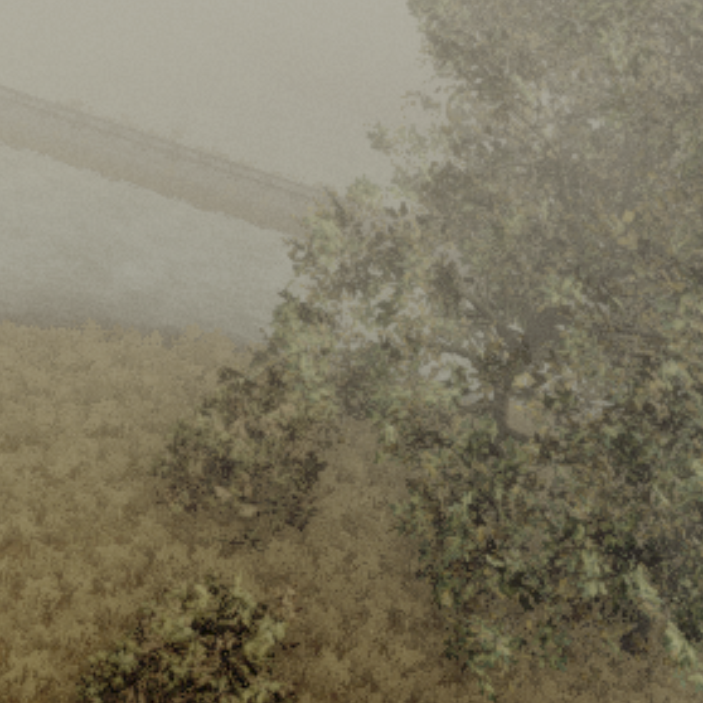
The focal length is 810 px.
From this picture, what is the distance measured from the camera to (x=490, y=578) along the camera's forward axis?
14365 millimetres

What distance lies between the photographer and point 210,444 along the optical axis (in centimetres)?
1529

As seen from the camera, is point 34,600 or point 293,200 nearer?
point 34,600

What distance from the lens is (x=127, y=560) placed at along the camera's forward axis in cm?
1428

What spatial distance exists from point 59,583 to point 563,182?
11.4 m

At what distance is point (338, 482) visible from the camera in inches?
760

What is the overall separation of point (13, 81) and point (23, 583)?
32199mm

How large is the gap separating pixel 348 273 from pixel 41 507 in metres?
7.56

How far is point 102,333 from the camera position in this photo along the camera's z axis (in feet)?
66.4

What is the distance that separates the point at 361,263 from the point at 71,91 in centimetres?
3022

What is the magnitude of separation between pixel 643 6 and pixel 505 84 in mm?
3194

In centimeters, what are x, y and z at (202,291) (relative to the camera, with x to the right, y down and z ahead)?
(-481, -206, 2541)

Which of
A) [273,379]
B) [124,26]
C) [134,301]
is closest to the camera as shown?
[273,379]

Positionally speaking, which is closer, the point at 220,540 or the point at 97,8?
the point at 220,540

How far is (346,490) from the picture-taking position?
18.7m

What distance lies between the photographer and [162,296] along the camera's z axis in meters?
24.1

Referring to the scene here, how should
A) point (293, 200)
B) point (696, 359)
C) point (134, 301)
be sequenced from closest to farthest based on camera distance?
1. point (696, 359)
2. point (134, 301)
3. point (293, 200)

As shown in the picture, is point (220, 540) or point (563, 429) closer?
point (563, 429)
